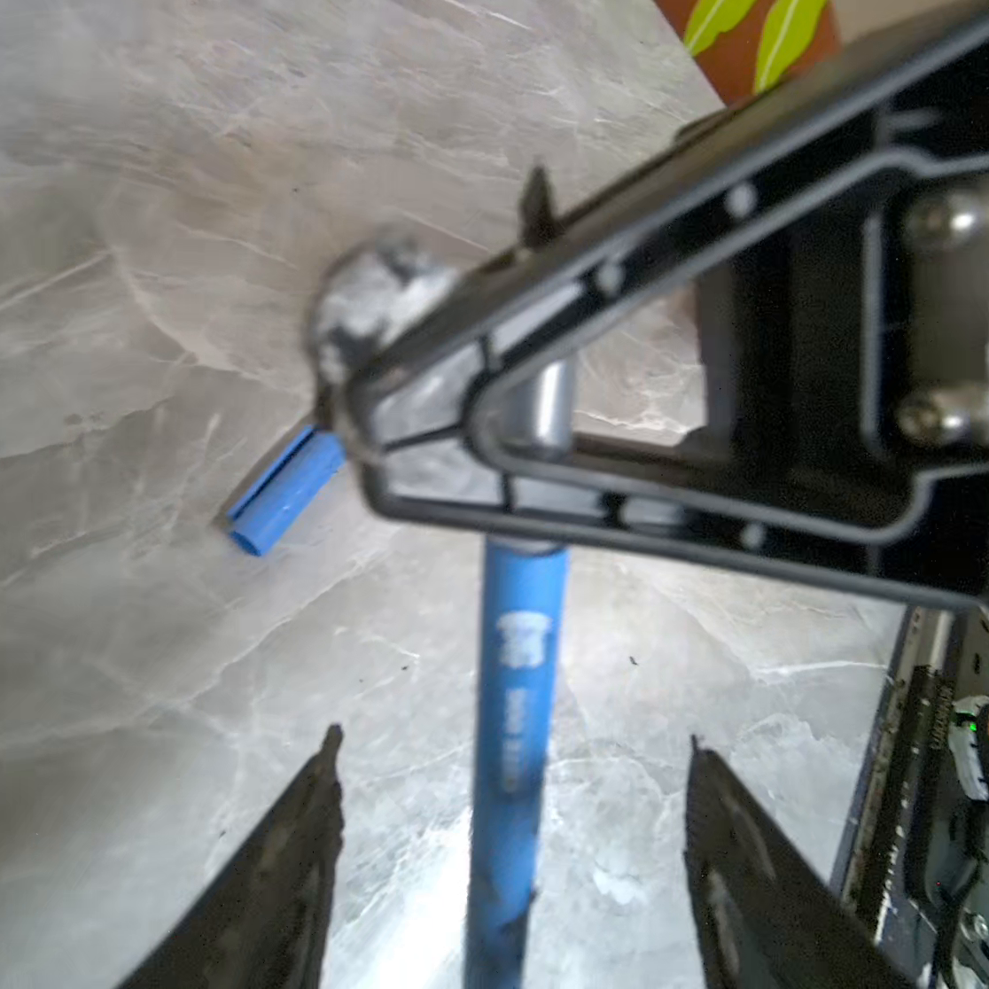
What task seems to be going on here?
A pen and its separate cap seem to be being handled, perhaps to put the cap on.

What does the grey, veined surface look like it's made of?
Marble or marble-look material

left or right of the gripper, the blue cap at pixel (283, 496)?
Left

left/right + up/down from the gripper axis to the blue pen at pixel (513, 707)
0.1 cm right; 2.4 cm up

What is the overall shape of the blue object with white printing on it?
Long, thin cylinder

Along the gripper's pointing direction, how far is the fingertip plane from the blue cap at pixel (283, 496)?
10.7 cm

